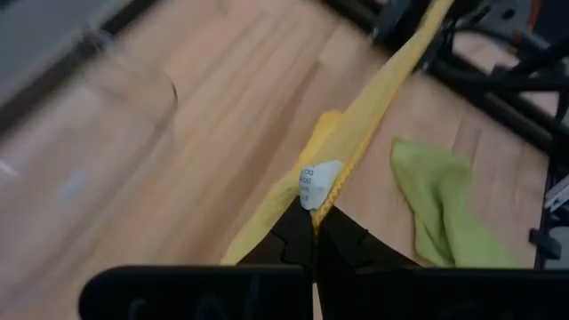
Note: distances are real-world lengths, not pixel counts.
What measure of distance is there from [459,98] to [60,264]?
658mm

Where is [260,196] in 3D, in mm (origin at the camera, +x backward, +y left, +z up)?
(-382, 34, -44)

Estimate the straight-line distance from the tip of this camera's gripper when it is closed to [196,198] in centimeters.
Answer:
28.0

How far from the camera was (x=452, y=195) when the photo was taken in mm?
404

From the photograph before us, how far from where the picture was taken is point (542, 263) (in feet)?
1.539

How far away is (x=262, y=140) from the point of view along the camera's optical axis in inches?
16.07

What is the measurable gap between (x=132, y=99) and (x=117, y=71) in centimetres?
4.6

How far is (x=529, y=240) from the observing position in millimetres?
480

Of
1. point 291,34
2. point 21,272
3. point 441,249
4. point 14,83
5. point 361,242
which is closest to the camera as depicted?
point 361,242

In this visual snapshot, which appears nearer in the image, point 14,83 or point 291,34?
point 14,83

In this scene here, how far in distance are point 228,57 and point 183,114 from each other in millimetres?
117

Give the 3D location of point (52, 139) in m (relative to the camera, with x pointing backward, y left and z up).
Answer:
(-0.337, 0.277, 0.028)

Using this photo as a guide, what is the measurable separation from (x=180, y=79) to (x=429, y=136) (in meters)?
0.412

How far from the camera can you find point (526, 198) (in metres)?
0.510

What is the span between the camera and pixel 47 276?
0.296m

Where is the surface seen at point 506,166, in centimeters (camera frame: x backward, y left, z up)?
(-52.0, -40.2, -0.7)

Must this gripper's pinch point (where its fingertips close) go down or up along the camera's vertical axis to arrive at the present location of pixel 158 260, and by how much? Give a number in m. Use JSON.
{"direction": "down", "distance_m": 0.092}

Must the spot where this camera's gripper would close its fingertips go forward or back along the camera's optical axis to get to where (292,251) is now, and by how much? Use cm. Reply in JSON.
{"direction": "back", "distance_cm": 4.5}

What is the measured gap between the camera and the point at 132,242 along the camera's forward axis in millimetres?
326

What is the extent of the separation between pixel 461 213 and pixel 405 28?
0.328m

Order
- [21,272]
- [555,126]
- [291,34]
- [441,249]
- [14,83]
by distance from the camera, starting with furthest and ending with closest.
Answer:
[555,126] > [291,34] > [441,249] > [14,83] > [21,272]

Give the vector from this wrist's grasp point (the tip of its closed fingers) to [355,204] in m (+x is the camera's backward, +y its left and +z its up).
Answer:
(-0.306, -0.089, -0.040)

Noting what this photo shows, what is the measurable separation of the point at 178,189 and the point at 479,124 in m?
0.539

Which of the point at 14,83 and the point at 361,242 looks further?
the point at 14,83

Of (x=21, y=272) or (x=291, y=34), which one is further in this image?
(x=291, y=34)

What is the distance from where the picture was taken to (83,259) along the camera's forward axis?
30.8cm

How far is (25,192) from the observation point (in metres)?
0.314
